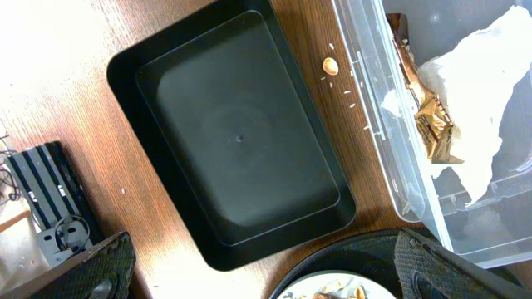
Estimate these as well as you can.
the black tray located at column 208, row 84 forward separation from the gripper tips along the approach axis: 24.5cm
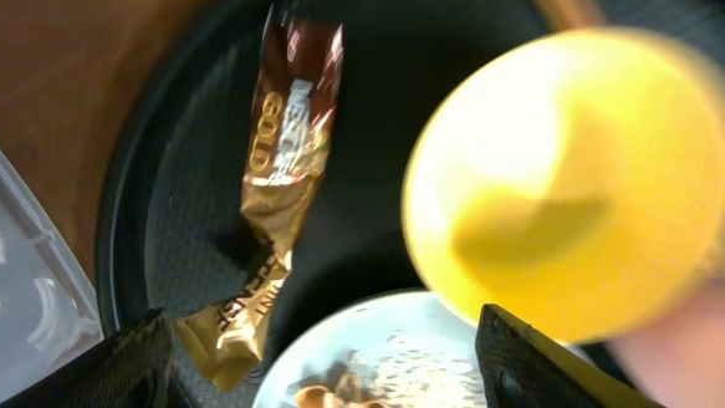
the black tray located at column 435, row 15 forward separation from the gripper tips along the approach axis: 12.3cm
